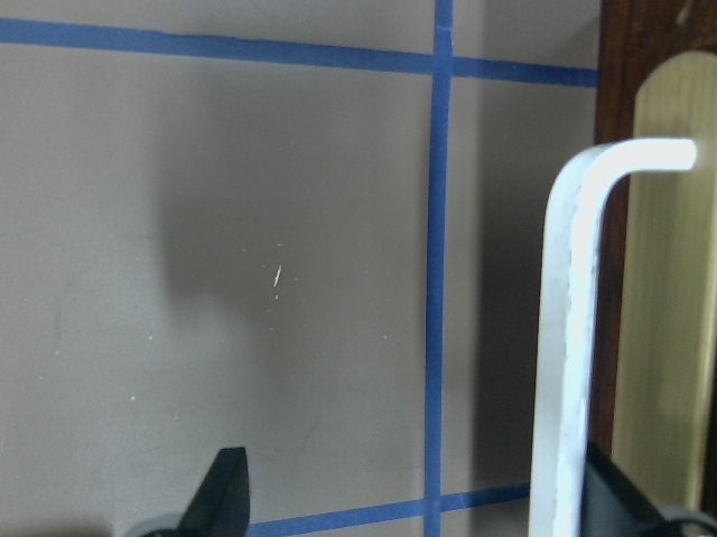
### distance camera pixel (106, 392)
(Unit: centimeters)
around 24.2 cm

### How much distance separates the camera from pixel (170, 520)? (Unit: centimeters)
around 25.7 cm

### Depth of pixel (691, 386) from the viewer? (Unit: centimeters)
around 15.5 cm

